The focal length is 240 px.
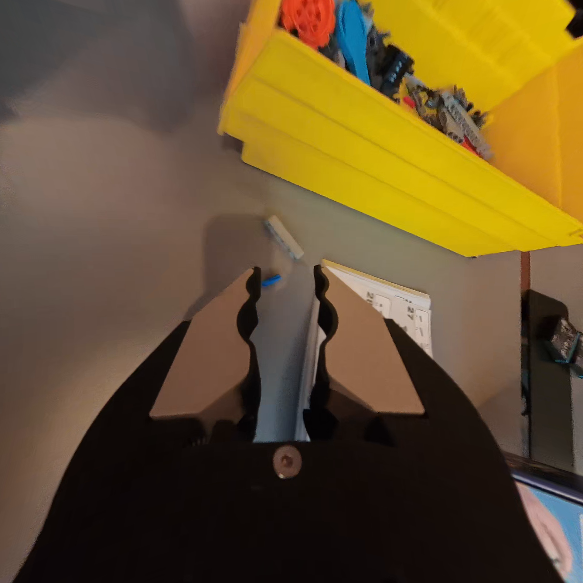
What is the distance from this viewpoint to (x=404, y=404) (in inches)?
2.56

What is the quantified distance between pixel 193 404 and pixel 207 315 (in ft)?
0.127

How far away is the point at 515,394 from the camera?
0.938ft

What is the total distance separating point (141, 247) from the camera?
159mm

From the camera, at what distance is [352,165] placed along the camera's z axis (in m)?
0.167

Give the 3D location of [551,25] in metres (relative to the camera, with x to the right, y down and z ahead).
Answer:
(0.239, -0.244, 0.225)

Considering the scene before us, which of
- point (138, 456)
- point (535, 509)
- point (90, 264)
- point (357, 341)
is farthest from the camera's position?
point (535, 509)

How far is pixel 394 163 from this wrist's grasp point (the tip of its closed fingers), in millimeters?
95

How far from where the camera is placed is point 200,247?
17.3 centimetres

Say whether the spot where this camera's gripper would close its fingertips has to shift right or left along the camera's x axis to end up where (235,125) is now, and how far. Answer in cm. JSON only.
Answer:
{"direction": "left", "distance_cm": 3.4}

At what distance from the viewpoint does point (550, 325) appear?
1.072 feet

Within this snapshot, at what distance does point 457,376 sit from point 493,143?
10.56 inches

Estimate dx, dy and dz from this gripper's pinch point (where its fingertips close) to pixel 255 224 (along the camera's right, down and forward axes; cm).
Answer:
(-2.7, -3.9, 3.8)

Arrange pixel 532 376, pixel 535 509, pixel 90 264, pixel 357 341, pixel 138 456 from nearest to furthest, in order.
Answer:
1. pixel 138 456
2. pixel 357 341
3. pixel 90 264
4. pixel 535 509
5. pixel 532 376

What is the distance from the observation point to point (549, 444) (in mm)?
299

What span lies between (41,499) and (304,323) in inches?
6.95

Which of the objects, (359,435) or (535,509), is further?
(535,509)

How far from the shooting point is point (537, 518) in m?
0.176

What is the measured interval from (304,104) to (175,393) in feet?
0.473

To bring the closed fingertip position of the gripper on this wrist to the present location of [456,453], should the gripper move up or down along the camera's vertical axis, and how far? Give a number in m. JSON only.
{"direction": "down", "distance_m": 0.050}

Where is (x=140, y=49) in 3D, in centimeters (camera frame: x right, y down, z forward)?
(-10.8, -17.3, 17.4)

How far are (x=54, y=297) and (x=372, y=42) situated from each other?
333 millimetres

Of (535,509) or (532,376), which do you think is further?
(532,376)

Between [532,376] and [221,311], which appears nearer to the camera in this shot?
[221,311]

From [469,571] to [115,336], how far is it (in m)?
0.174

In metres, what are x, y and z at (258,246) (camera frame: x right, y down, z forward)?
(-0.026, -0.035, 0.190)

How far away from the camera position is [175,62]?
0.600 feet
